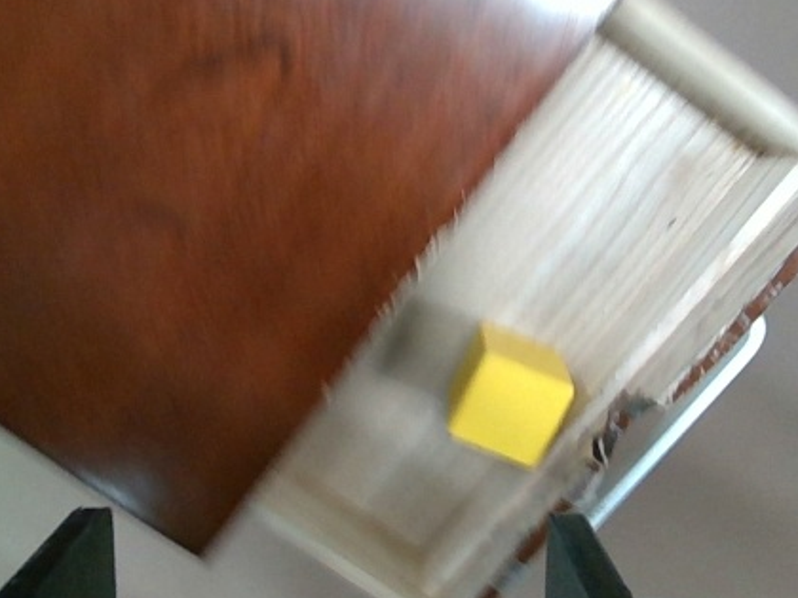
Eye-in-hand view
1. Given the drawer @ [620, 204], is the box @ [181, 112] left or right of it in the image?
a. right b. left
b.
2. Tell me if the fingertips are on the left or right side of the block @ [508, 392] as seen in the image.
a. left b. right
a.
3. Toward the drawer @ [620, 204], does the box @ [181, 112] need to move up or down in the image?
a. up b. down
b.
